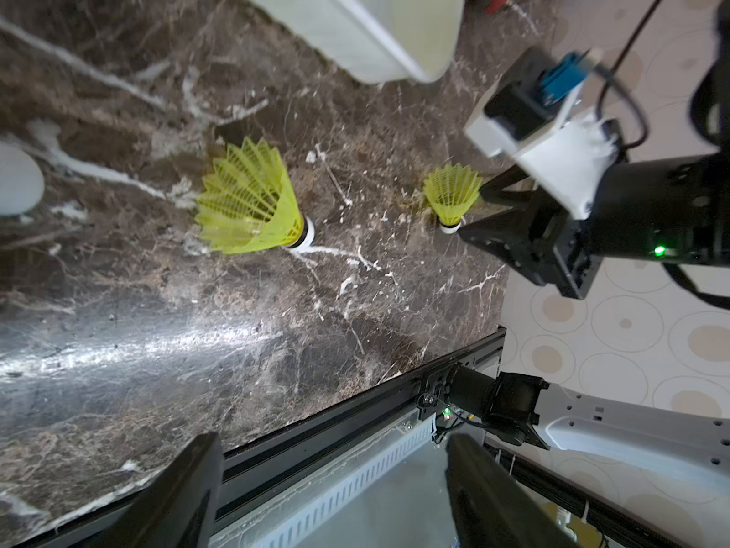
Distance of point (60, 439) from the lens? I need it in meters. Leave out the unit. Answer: 0.143
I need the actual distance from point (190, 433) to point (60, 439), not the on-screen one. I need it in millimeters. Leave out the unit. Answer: 72
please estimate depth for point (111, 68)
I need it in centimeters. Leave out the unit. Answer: 13.5
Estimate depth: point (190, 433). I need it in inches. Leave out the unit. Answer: 7.9
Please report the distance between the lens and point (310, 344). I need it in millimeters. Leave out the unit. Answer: 276
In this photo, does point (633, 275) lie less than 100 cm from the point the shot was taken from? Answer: yep
